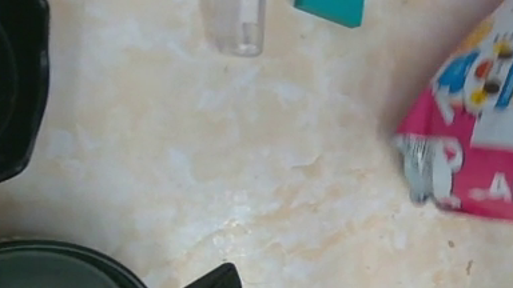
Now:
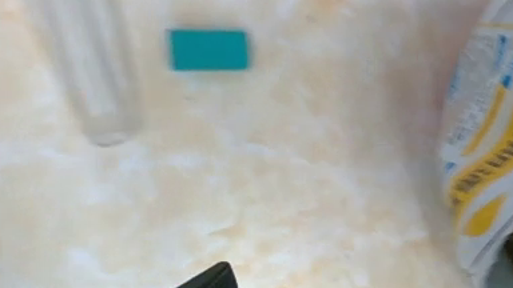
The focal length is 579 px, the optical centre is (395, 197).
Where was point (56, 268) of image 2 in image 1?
[153, 163]
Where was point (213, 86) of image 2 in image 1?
[323, 32]
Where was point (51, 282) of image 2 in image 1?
[145, 176]
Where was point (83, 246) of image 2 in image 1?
[183, 147]
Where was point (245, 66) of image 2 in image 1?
[354, 23]
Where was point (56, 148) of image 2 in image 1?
[182, 44]
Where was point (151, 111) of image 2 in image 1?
[270, 37]
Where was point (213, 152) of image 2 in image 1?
[310, 92]
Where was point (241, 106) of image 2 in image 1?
[340, 57]
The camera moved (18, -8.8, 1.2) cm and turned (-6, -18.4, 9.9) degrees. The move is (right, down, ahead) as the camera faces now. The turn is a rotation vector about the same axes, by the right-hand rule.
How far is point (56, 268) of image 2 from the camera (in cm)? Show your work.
In image 1: (153, 163)
Lens distortion: small
Corrected for the turn = (153, 163) rotated by (6, 18.4, -9.9) degrees = (343, 130)
Parallax in x = 343 - 56 = 287 px
Pixels from centre = 343 - 395 = -52 px
Depth = (focal length * move right - pixels from centre * move ahead) / parallax = (579 * 18 - (-52) * 1.2) / 287 = (10422 - (-62.4)) / 287 = 10484.4 / 287 = 36.5 cm
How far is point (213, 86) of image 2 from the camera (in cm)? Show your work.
In image 1: (323, 32)
Lens distortion: small
Corrected for the turn = (323, 32) rotated by (6, 18.4, -9.9) degrees = (477, -38)
Parallax in x = 477 - 213 = 264 px
Pixels from centre = 477 - 395 = 82 px
Depth = (focal length * move right - pixels from centre * move ahead) / parallax = (579 * 18 - 82 * 1.2) / 264 = (10422 - 98.4) / 264 = 10323.6 / 264 = 39.1 cm
